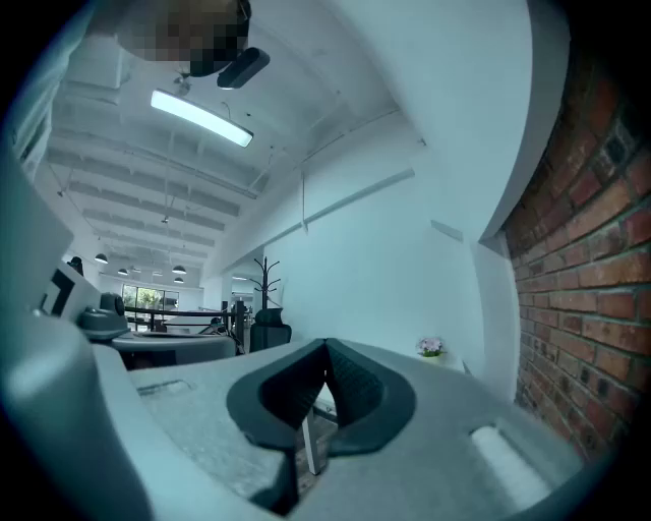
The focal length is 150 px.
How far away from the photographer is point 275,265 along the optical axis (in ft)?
7.42

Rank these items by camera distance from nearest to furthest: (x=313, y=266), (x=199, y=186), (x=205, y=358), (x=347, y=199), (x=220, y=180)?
1. (x=205, y=358)
2. (x=347, y=199)
3. (x=313, y=266)
4. (x=220, y=180)
5. (x=199, y=186)

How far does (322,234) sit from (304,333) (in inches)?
44.15

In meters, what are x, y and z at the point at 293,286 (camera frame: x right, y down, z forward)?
(-0.403, 0.334, 1.874)

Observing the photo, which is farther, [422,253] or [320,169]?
[320,169]

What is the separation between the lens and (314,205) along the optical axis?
182.7 centimetres

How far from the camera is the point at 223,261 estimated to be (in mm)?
4249

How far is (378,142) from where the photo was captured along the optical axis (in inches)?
53.20

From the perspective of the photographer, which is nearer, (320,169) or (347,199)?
(347,199)

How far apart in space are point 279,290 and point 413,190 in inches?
76.90

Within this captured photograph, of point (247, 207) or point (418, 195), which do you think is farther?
point (247, 207)

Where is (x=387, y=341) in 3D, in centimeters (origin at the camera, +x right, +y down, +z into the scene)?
(45.8, 61.1, 102.3)

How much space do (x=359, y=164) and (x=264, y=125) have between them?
1593mm

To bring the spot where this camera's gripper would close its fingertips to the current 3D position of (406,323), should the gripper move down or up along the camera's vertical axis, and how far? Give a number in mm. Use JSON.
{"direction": "down", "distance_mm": 397}

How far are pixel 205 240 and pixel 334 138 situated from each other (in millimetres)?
5933

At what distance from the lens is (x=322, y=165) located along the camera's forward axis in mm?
1901

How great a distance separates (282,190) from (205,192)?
8.591ft

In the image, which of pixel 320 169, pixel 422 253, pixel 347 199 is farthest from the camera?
pixel 320 169

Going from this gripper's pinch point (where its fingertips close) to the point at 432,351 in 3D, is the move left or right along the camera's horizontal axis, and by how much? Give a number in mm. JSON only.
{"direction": "right", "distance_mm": 623}

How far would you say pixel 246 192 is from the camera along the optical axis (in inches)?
124.88

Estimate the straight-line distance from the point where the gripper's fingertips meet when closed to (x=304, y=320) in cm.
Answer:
165.6

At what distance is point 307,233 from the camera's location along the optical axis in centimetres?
190.2

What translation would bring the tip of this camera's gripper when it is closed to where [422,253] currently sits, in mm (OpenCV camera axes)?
(706, -95, 893)

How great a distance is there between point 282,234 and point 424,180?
191.9 centimetres

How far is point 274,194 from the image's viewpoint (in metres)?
2.74

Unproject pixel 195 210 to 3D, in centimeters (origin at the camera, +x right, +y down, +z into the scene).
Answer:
(-393.8, -150.6, 371.4)

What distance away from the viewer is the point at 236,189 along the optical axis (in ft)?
9.85
